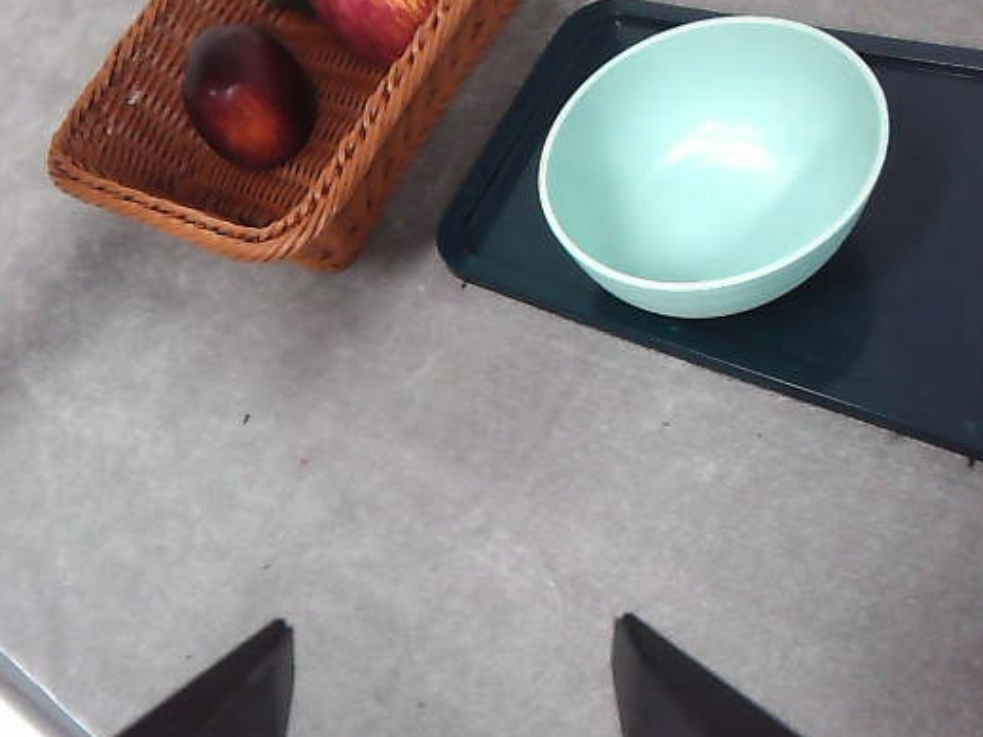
Measured from the camera, the plum is 16.2 inches away.
Measured sideways from the fingers, the position of the plum is 3.8 inches left.
